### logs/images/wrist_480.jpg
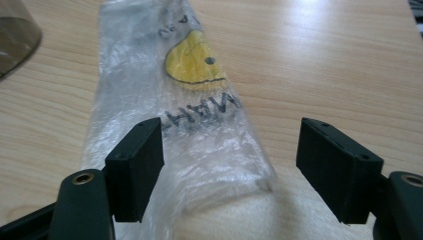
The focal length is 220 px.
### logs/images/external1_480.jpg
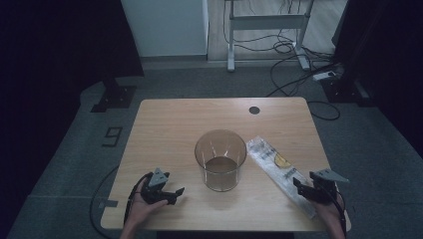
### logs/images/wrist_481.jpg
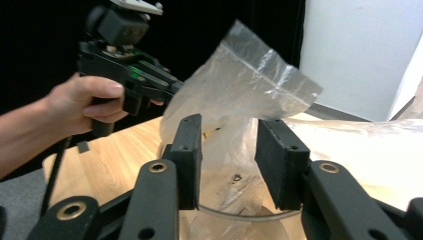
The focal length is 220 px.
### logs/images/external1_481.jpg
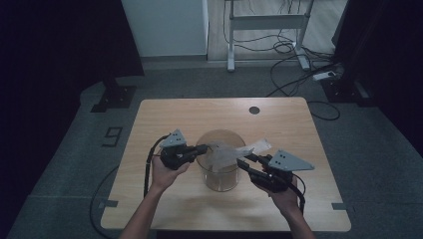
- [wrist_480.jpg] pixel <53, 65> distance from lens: 0.195 m.
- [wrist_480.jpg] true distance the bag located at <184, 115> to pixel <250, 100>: 0.049 m.
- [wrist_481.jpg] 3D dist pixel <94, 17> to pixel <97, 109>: 0.093 m.
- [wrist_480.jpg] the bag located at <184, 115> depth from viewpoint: 0.143 m.
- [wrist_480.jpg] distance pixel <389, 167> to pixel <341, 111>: 0.043 m.
